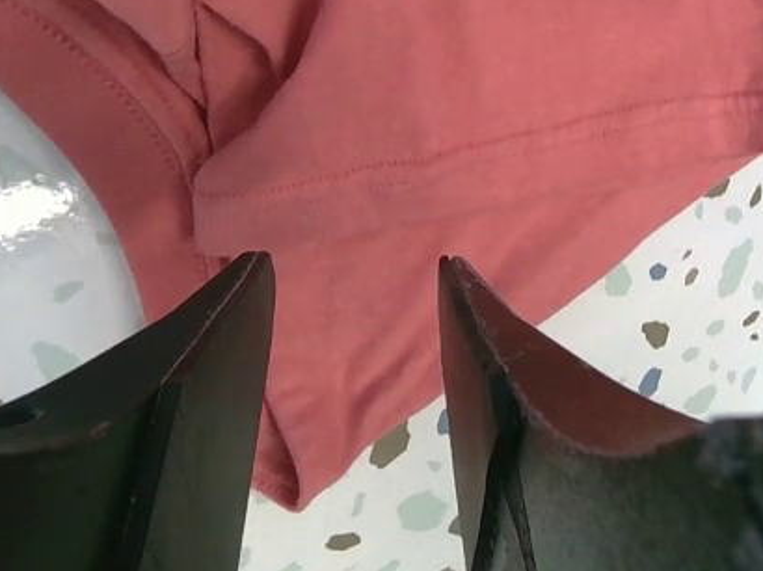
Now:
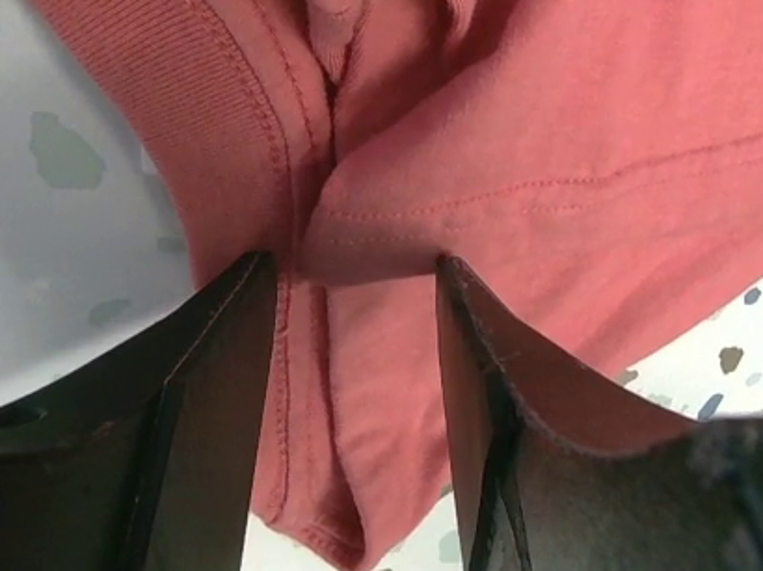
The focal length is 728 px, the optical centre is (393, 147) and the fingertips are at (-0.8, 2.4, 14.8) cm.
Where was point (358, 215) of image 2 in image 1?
[227, 196]
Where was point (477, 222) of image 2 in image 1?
[324, 198]
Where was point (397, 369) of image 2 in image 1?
[308, 333]
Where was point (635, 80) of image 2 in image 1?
[436, 83]
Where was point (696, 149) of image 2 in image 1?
[516, 133]
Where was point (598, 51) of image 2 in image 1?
[391, 63]
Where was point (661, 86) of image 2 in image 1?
[464, 86]
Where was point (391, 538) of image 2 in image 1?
[323, 478]
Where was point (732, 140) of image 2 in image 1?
[550, 124]
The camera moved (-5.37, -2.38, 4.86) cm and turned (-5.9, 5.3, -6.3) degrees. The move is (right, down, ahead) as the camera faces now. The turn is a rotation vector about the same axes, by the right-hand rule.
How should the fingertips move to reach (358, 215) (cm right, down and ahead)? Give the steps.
In image 1: (227, 196)
Lens distortion: small
Without the rotation = (227, 196) rotated by (5.9, -5.3, 6.3) degrees = (154, 99)
Shift in x = 154 - 358 = -204 px
Pixels from centre = 154 - 393 = -239 px
Depth = (focal length * move right - pixels from centre * move ahead) / shift = (728 * (-5.37) - (-239) * 4.86) / (-204) = (-3909.36 - (-1161.54)) / (-204) = -2747.82 / (-204) = 13.5 cm
Right of the camera = (x - centre x) * depth / focal length = (358 - 393) * 13.5 / 728 = -0.6 cm
Down from the camera = (y - centre y) * depth / focal length = (215 - 147) * 13.5 / 728 = 1.3 cm
From the fingertips = (right, down, depth) - fingertips = (-0.6, 1.3, 13.5) - (-0.8, 2.4, 14.8) = (0.2, -1.1, -1.3) cm
Between the fingers? maybe
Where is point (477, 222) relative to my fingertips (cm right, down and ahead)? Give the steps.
In image 1: (324, 198)
Lens distortion: small
Without the rotation = (324, 198) rotated by (5.9, -5.3, 6.3) degrees = (254, 112)
Shift in x = 254 - 477 = -223 px
Pixels from centre = 254 - 393 = -139 px
Depth = (focal length * move right - pixels from centre * move ahead) / shift = (728 * (-5.37) - (-139) * 4.86) / (-223) = (-3909.36 - (-675.54)) / (-223) = -3233.82 / (-223) = 14.5 cm
Right of the camera = (x - centre x) * depth / focal length = (477 - 393) * 14.5 / 728 = 1.7 cm
Down from the camera = (y - centre y) * depth / focal length = (222 - 147) * 14.5 / 728 = 1.5 cm
From the fingertips = (right, down, depth) - fingertips = (1.7, 1.5, 14.5) - (-0.8, 2.4, 14.8) = (2.5, -0.9, -0.3) cm
Between the fingers? maybe
